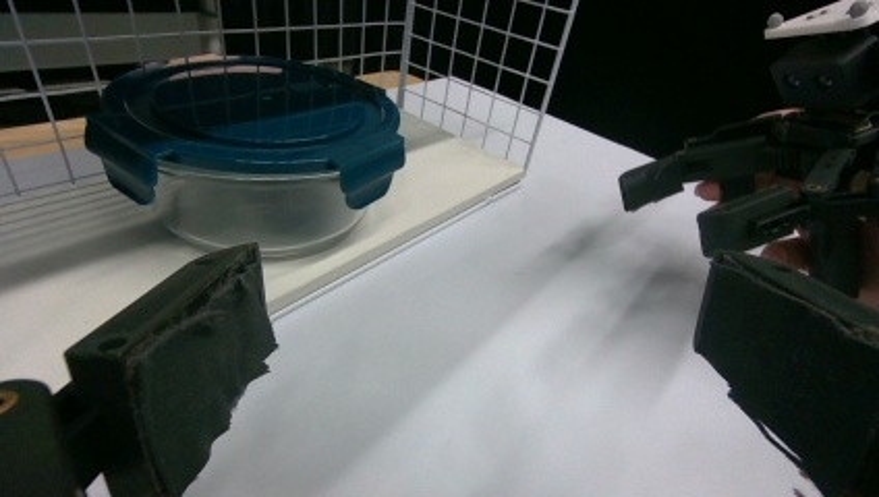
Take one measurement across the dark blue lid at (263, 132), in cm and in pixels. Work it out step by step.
Physical span ≈ 13.9 cm
Opposite edges: (88, 127), (399, 136)
Span in pixels = √((399 - 88)² + (136 - 127)²) = 311 px
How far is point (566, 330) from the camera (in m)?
0.263
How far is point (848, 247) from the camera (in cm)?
21.9
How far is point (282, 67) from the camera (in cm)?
29.1
